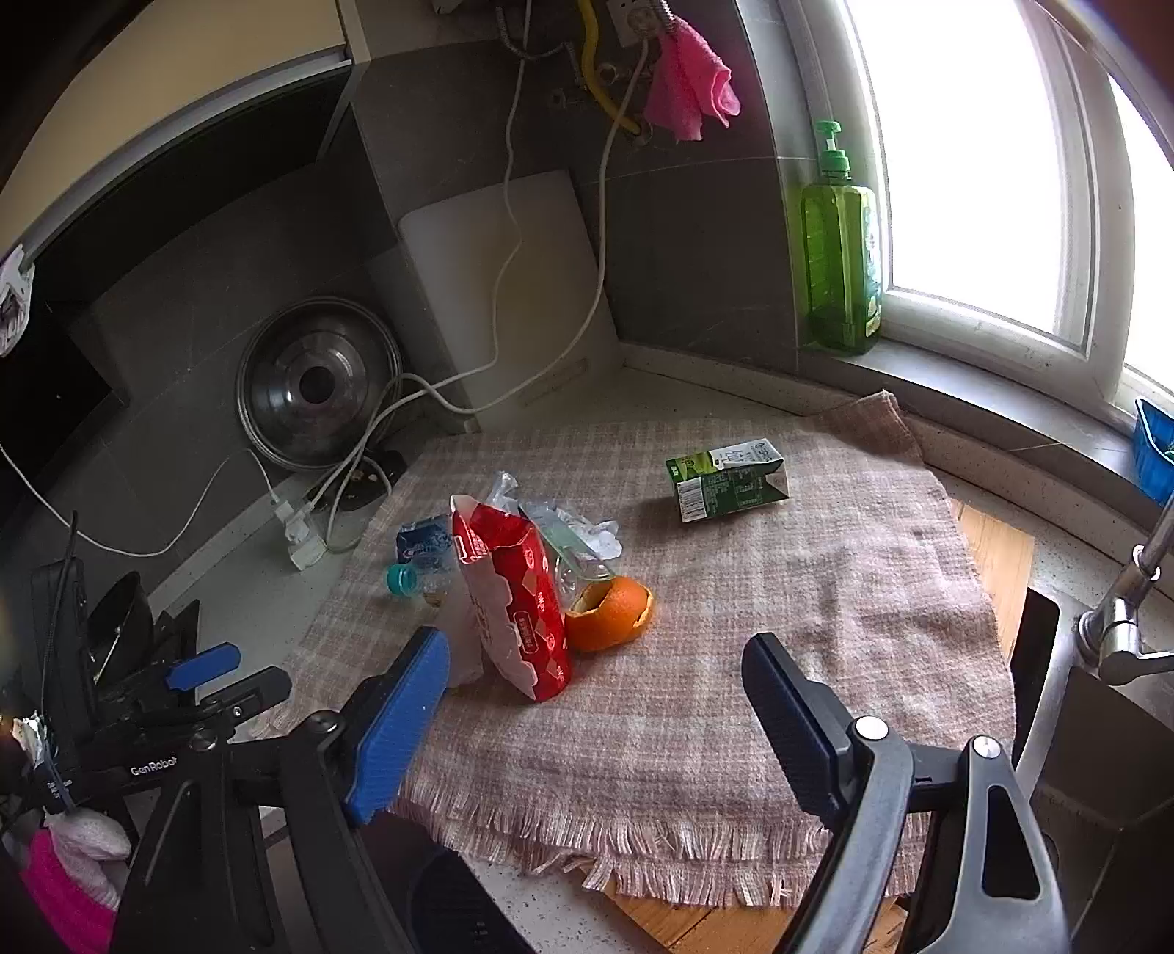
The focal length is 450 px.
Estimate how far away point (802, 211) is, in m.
0.396
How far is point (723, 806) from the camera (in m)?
0.216
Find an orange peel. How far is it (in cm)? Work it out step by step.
Location: (608, 613)
Edges: (602, 579), (616, 646)
Apparent size = sqrt((616 - 602)**2 + (646 - 579)**2) = 68 px
True size ~ 5.0 cm
Depth = focal length * true size / apparent size = 450 * 5.0 / 68 = 33.1 cm
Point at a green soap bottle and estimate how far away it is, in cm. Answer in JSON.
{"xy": [841, 243], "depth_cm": 39.8}
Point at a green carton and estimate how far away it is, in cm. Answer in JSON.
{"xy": [726, 481], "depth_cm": 39.7}
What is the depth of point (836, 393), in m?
0.468
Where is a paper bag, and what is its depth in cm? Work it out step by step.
Location: (513, 601)
Edges: (473, 606), (553, 583)
Apparent size = sqrt((553 - 473)**2 + (606 - 583)**2) = 83 px
True size ~ 5.3 cm
Depth = focal length * true size / apparent size = 450 * 5.3 / 83 = 28.7 cm
